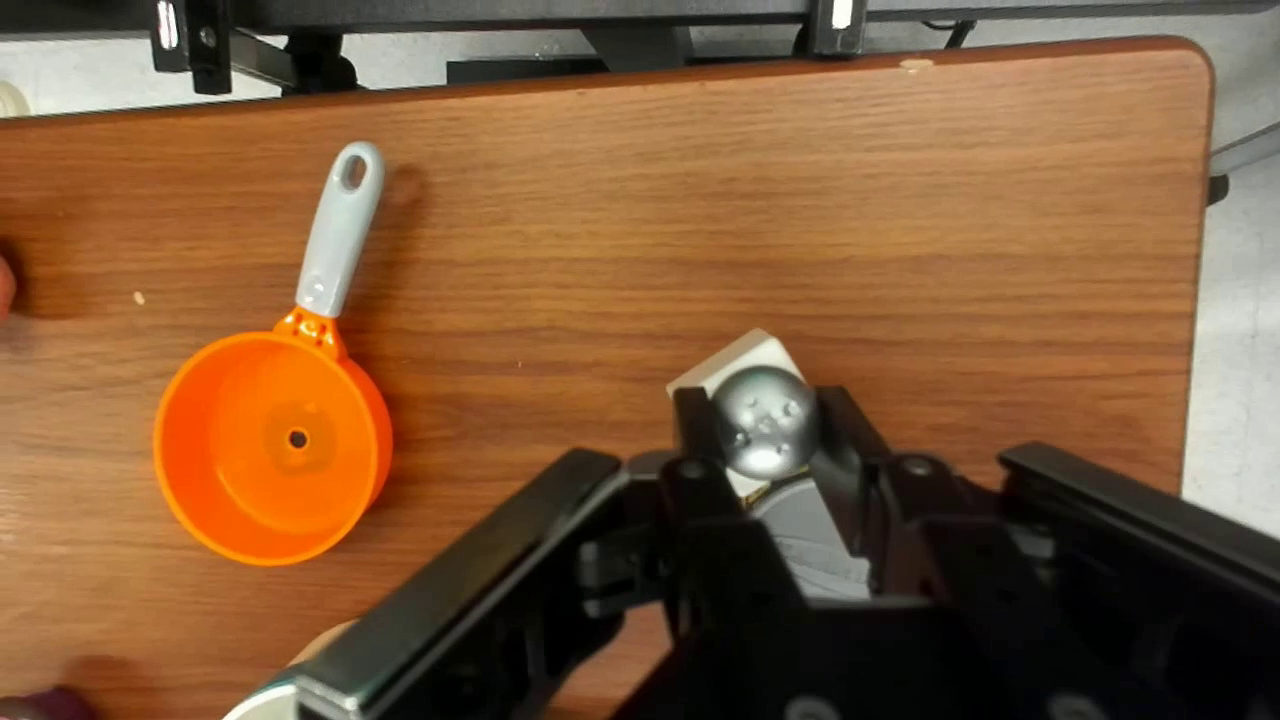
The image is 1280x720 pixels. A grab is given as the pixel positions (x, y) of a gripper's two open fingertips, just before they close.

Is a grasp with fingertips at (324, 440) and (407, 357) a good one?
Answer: Yes

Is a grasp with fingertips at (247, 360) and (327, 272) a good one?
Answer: No

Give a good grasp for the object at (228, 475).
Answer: [[182, 321], [297, 417]]

